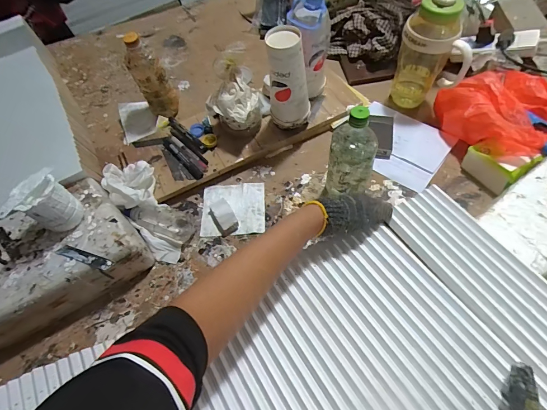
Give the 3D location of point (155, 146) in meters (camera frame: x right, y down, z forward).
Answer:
(-0.260, -0.128, 0.714)

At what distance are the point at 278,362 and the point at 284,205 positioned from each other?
314 millimetres

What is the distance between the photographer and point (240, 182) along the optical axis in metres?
0.693

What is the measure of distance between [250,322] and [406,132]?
554 mm

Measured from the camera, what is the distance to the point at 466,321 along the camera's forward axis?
417 mm

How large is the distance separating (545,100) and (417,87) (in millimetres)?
244

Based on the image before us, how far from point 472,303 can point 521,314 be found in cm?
5.5

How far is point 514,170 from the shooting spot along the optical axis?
1.927 ft

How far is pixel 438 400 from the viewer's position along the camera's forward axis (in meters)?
0.376

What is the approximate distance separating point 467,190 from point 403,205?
0.226 metres

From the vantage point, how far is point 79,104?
86.0cm

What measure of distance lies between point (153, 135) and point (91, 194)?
220mm

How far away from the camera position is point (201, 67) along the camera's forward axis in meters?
0.890

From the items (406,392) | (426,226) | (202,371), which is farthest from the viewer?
(426,226)

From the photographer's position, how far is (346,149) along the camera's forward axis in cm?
54.3

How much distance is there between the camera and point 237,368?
1.337 ft

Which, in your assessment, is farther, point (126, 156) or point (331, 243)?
point (126, 156)

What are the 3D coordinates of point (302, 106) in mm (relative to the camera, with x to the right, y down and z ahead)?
(59, -201, 661)

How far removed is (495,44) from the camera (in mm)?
759

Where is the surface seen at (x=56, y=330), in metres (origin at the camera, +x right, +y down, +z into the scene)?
(-0.373, 0.216, 0.559)

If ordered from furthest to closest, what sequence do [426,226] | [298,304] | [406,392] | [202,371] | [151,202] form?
1. [151,202]
2. [426,226]
3. [298,304]
4. [406,392]
5. [202,371]

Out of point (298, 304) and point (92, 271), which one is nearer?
point (298, 304)
